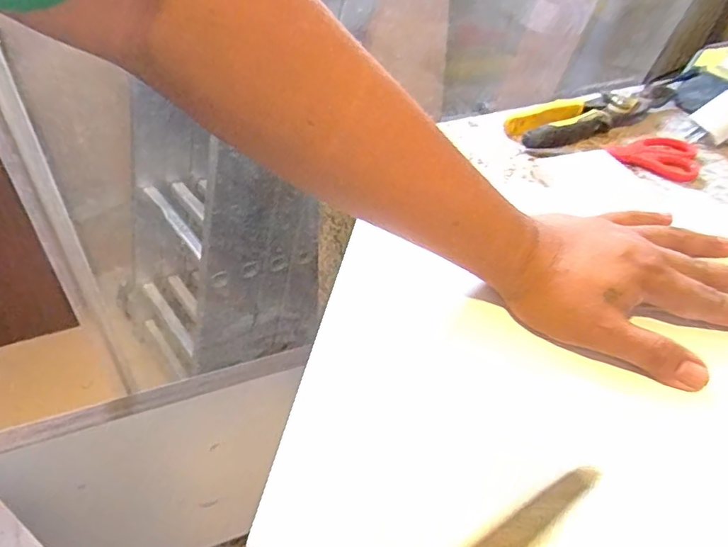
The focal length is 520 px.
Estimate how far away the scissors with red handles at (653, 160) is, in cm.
53.5
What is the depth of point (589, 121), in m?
0.558
